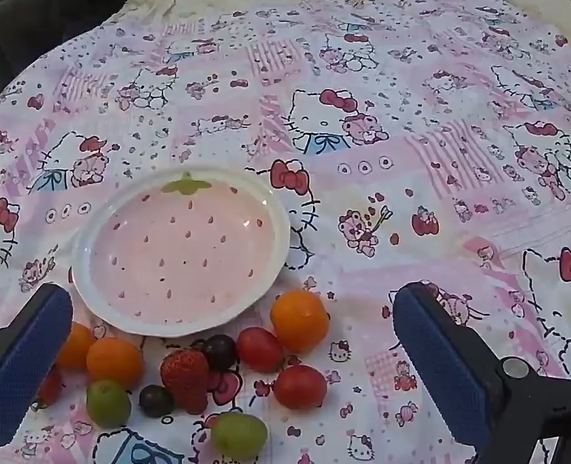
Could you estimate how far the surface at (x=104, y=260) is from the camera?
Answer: Close to 340 millimeters.
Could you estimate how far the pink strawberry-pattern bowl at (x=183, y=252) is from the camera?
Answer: Close to 356 millimeters.
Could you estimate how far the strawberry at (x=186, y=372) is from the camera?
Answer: Close to 247 millimeters.
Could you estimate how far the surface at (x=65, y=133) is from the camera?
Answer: Close to 475 millimeters.
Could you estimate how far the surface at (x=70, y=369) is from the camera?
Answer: Close to 258 millimeters.
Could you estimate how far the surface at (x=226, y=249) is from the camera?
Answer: Close to 358 millimeters.
